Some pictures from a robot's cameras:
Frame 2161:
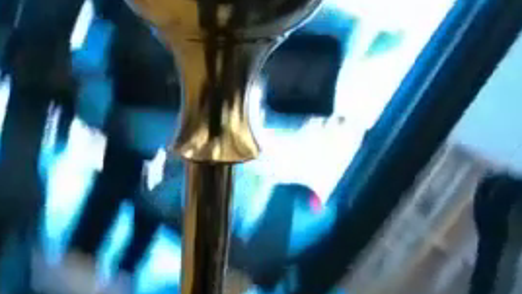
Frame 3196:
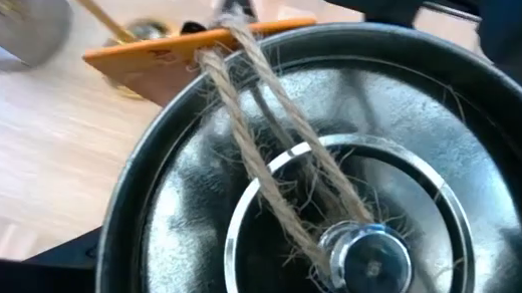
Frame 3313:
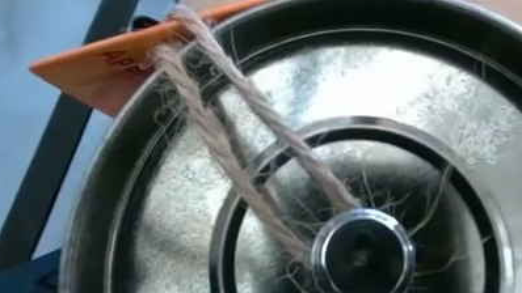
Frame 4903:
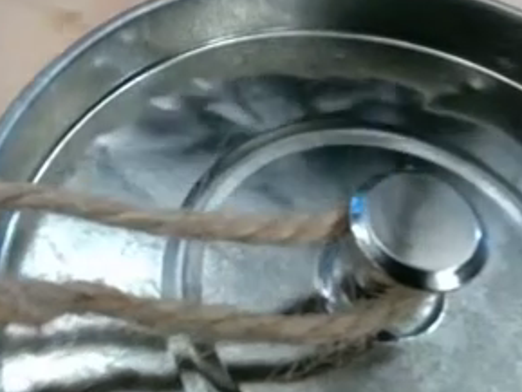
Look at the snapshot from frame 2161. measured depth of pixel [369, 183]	69.4cm
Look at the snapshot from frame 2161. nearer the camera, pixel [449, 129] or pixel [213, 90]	pixel [213, 90]
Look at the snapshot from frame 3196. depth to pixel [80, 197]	23.9cm
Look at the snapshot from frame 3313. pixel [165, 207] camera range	7.4cm
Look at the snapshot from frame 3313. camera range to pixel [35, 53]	139.1cm
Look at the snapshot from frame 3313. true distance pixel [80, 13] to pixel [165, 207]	149.2cm
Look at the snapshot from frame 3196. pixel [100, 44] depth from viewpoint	26.5cm
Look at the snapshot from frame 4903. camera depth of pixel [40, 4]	23.9cm
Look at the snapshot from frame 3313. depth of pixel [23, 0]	144.8cm
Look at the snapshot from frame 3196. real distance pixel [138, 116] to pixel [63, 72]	7.7cm
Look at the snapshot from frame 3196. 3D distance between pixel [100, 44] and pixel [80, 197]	12.1cm
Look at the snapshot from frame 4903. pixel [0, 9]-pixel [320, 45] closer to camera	pixel [320, 45]
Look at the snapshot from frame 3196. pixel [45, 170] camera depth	24.8cm
